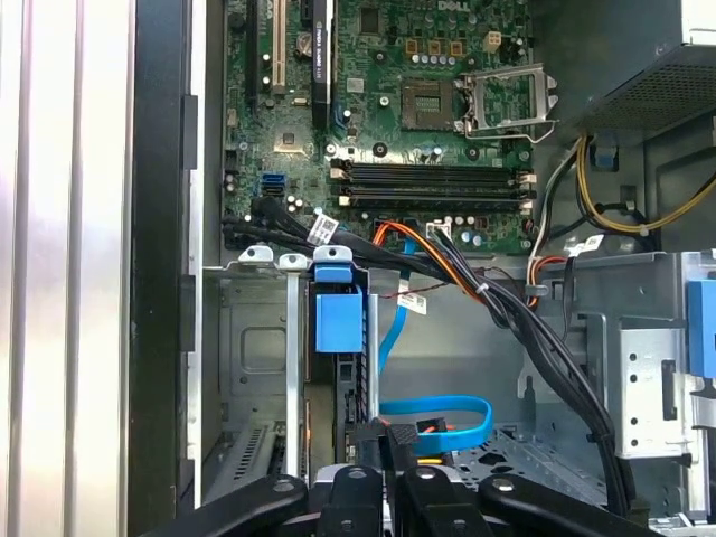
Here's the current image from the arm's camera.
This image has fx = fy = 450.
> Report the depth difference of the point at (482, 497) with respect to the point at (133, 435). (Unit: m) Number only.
-0.066
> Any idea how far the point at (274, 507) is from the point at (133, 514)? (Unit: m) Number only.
0.109
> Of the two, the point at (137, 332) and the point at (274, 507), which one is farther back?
point at (137, 332)
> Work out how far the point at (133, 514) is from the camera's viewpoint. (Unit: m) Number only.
0.172
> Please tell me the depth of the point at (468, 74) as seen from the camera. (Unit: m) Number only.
0.353
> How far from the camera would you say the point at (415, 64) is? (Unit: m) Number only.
0.353
